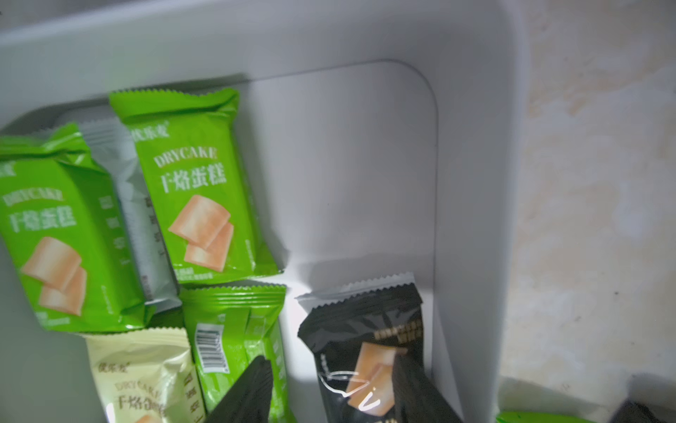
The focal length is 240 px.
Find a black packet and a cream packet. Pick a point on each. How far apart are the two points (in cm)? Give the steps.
Black packet: at (357, 332), depth ≈ 9.1 cm
Cream packet: at (142, 365), depth ≈ 10.7 cm
Gap across the image ≈ 9.8 cm
Depth gap = 10.7 − 9.1 = 1.6 cm
Distance = √(gap across the image² + depth gap²) = √(9.8² + 1.6²) = 9.9 cm
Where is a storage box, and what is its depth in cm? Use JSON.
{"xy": [383, 89], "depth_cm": 9.6}
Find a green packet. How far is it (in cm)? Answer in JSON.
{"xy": [179, 125], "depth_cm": 8.7}
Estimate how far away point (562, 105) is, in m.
0.09
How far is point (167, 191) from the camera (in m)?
0.09
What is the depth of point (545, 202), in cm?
10.0
